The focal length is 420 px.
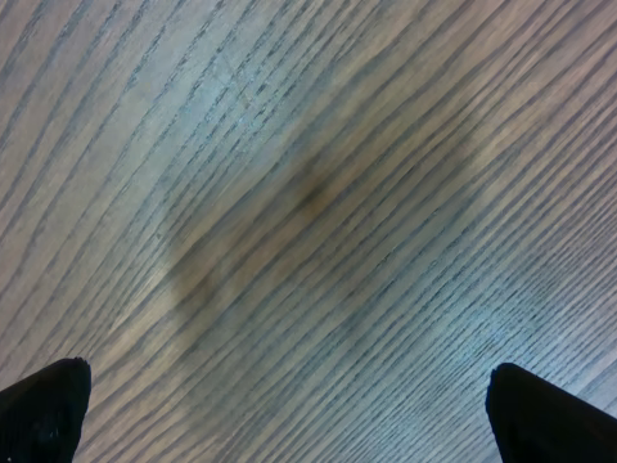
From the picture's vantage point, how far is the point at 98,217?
0.167 metres

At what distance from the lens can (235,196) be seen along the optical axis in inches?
6.54

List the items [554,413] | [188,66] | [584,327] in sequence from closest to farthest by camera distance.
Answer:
1. [554,413]
2. [188,66]
3. [584,327]

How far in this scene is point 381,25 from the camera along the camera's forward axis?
0.154 m

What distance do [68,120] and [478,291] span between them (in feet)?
0.588

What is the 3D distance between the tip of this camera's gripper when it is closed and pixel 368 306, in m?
0.086

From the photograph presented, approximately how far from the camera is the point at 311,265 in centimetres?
17.2

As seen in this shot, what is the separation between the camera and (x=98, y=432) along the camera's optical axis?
187 mm

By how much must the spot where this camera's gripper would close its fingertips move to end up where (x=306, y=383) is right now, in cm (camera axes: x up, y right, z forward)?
(-3.2, 0.3, 8.8)

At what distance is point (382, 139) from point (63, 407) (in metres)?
0.133

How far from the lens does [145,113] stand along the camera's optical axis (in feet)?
0.523

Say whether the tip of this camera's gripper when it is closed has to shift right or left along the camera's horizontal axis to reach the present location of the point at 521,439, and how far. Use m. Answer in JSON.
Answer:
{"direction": "right", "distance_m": 0.047}

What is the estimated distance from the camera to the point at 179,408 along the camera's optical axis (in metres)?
0.185

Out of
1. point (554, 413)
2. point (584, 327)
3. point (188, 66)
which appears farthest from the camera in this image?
point (584, 327)

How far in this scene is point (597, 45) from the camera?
15.7 centimetres

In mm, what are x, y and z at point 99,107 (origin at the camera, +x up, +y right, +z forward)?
(49, -82, 159)

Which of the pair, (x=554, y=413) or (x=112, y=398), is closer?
(x=554, y=413)

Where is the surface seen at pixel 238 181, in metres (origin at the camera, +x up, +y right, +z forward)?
(0.020, -0.028, 0.165)

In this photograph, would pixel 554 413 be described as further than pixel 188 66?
No

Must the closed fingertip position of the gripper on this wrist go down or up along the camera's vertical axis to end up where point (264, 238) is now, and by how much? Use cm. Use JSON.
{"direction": "up", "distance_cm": 3.2}

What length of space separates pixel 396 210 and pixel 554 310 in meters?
0.080

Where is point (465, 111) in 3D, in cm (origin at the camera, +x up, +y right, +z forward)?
(4.6, 6.0, 16.1)

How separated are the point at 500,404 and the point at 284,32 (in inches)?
5.42

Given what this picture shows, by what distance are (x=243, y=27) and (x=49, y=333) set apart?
152mm

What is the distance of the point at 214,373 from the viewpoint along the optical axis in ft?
0.595

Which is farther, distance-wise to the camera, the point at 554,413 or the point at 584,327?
the point at 584,327

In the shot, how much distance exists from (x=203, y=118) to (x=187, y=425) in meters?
0.135
